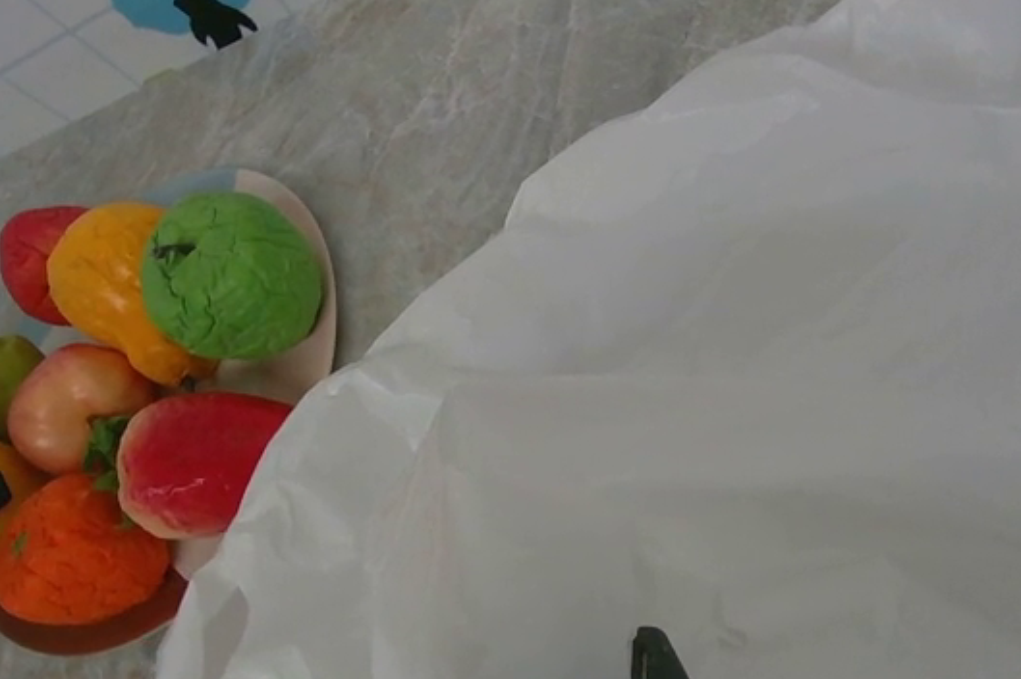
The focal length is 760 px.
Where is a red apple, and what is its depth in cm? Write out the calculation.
Location: (80, 384)
Edges: (23, 455), (123, 356)
Apparent size = sqrt((123 - 23)**2 + (455 - 356)**2) = 141 px
Real size ~ 5.8 cm
Distance from the camera = focal length * real size / apparent size = 760 * 5.8 / 141 = 31.3 cm
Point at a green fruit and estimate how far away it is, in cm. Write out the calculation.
Location: (230, 276)
Edges: (231, 193), (231, 357)
Apparent size = 357 - 193 = 164 px
Real size ~ 6.8 cm
Distance from the camera = focal length * real size / apparent size = 760 * 6.8 / 164 = 31.5 cm
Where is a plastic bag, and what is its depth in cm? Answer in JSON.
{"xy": [823, 379], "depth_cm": 22.6}
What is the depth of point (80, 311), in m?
0.331
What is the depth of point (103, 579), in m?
0.298
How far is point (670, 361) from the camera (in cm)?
24.1
